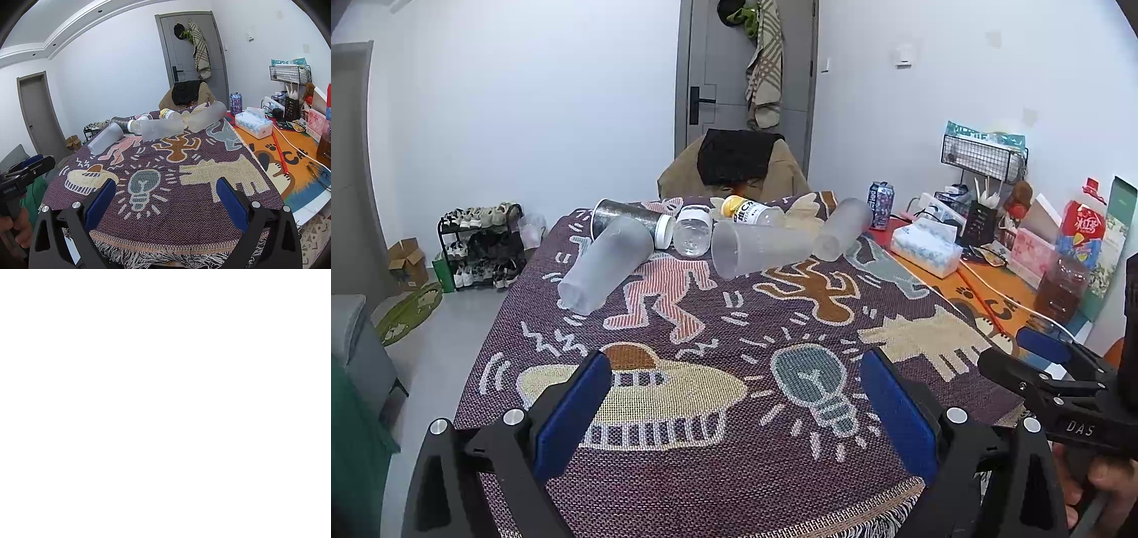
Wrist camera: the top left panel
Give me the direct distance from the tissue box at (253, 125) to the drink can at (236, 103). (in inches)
8.5 in
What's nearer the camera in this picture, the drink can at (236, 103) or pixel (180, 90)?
The drink can at (236, 103)
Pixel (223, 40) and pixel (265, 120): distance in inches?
66.2 in
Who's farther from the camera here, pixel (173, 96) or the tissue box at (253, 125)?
Pixel (173, 96)
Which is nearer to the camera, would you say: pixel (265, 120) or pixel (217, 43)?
Pixel (265, 120)
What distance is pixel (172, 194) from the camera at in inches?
9.6 in
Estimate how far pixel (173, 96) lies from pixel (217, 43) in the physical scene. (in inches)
49.2 in
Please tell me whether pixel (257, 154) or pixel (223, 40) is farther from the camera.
Pixel (223, 40)
